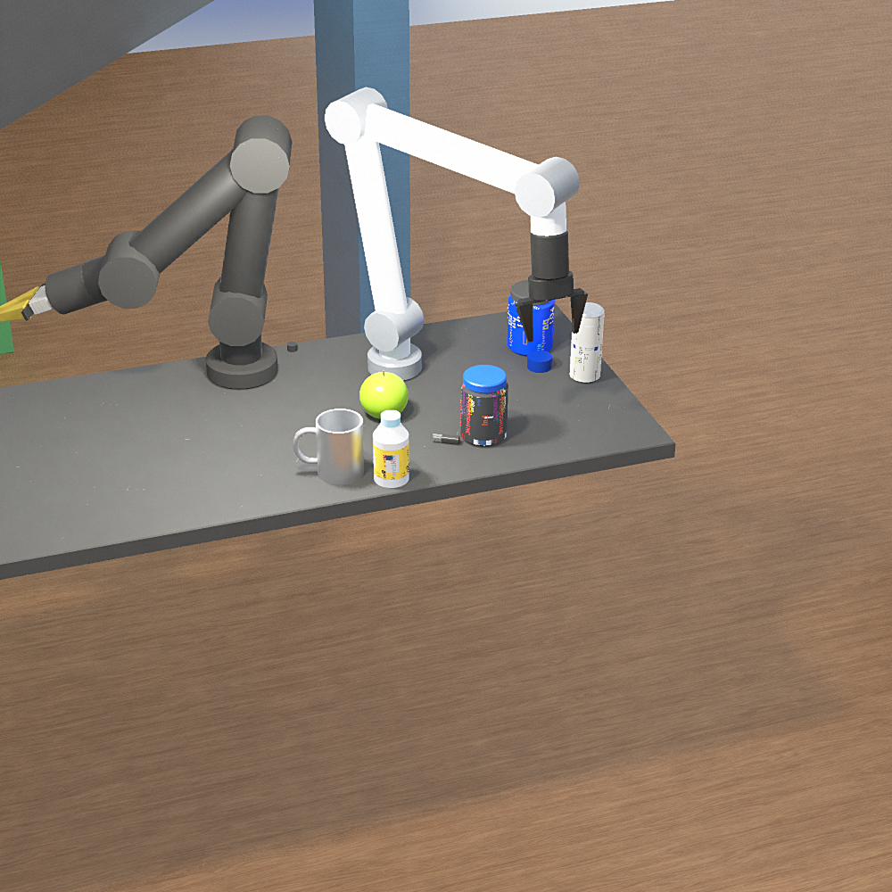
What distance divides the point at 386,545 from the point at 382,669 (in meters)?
0.453

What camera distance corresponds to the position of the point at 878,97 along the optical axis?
254.09 inches

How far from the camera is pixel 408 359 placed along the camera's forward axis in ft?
9.216

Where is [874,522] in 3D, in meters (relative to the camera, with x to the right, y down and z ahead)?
(1.038, 0.185, 3.941)

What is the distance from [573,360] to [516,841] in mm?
923

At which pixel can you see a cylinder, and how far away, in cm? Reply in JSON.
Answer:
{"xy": [539, 361], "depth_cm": 283.1}

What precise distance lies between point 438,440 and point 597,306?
0.375 meters

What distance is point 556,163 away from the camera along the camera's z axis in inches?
98.88

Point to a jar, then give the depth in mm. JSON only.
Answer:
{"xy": [483, 405], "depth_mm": 2587}

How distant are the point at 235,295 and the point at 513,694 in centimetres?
114.3

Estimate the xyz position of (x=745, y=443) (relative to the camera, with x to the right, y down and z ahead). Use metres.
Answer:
(0.780, -0.006, 4.242)

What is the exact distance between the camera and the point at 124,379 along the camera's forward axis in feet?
9.226

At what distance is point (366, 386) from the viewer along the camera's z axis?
267.4 centimetres

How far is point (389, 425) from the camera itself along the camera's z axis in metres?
2.485

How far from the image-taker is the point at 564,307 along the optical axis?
489.4 centimetres

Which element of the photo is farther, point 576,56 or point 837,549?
point 576,56

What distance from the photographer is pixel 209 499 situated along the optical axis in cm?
250.1

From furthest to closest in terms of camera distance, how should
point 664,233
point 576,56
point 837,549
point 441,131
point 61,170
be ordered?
1. point 576,56
2. point 61,170
3. point 664,233
4. point 837,549
5. point 441,131
